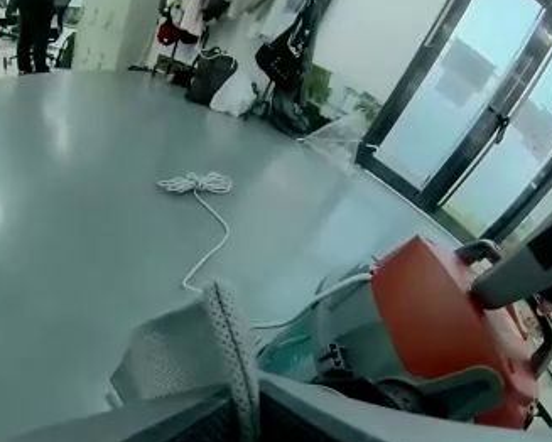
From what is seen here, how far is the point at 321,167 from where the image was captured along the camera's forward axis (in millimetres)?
1962

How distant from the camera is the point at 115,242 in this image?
576 millimetres

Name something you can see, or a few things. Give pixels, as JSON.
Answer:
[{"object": "white cable", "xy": [196, 184]}]

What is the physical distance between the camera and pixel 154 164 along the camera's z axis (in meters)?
0.95

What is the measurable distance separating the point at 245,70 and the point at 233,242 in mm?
1933

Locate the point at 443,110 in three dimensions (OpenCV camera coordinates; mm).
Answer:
(1598, -1092, 2237)

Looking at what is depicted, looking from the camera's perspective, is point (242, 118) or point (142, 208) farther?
point (242, 118)

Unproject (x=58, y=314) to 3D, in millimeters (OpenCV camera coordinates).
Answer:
(-421, 170, 371)

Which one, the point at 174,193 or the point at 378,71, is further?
the point at 378,71

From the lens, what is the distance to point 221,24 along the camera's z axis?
220.5cm

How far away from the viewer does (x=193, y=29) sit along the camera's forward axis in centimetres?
194.5

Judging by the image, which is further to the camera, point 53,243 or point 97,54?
point 97,54

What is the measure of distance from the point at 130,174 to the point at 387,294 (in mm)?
897

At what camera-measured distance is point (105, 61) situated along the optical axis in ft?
7.63

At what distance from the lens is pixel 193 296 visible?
0.56 meters

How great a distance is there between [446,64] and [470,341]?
288.8 centimetres

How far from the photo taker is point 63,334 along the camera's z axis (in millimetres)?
348

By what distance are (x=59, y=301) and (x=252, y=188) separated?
34.47 inches
